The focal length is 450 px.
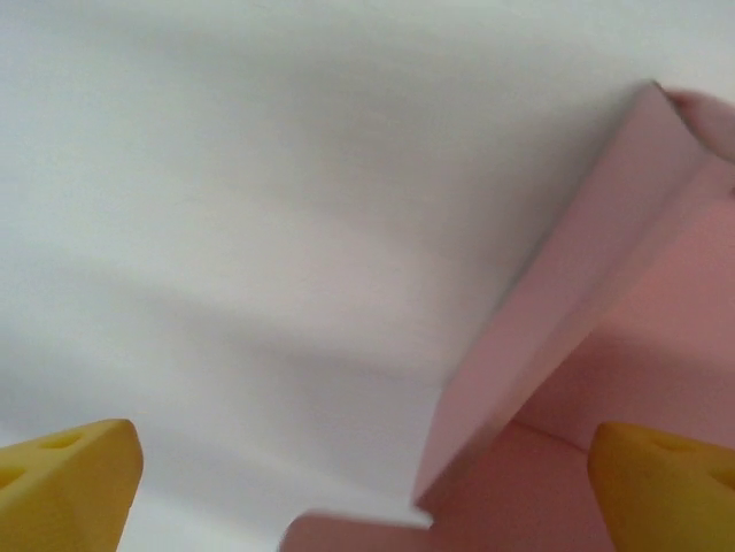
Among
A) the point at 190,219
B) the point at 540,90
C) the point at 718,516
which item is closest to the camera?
the point at 718,516

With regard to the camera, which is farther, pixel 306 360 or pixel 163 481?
pixel 163 481

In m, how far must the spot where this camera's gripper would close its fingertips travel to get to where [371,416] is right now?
0.068

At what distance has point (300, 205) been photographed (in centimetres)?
11.7

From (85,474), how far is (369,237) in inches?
3.03

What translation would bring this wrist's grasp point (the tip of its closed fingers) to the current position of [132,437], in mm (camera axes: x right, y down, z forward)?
(-49, -1, -1)

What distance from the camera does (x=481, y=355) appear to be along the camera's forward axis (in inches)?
4.46

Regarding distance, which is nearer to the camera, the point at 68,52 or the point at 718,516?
the point at 718,516

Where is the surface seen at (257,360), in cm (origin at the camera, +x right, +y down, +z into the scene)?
(-3.8, 3.0, 16.1)

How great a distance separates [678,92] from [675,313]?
5.1cm

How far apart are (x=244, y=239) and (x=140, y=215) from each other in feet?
0.116

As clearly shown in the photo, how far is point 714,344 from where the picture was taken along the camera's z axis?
0.107m

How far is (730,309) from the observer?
3.94 inches

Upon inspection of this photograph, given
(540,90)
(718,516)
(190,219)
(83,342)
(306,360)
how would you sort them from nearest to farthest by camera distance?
(718,516) < (540,90) < (190,219) < (306,360) < (83,342)

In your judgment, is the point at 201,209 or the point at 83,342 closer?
the point at 201,209

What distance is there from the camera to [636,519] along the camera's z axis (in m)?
0.078

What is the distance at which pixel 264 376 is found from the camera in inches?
6.51

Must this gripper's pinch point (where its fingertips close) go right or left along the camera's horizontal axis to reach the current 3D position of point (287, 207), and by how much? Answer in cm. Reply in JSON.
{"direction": "left", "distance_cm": 2.2}

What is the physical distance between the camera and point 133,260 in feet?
0.491

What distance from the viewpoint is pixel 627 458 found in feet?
0.265

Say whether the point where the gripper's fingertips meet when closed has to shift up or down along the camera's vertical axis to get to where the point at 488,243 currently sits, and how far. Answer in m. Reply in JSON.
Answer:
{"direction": "up", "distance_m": 0.042}

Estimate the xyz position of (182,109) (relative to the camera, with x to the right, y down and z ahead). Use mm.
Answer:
(-46, -42, 112)

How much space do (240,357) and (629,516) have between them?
125 mm

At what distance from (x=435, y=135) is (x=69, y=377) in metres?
0.207

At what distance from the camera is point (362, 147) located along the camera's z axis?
104 mm

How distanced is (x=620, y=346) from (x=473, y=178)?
6.0 centimetres

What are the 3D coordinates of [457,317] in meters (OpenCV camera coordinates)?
(0.026, 0.011, 0.123)
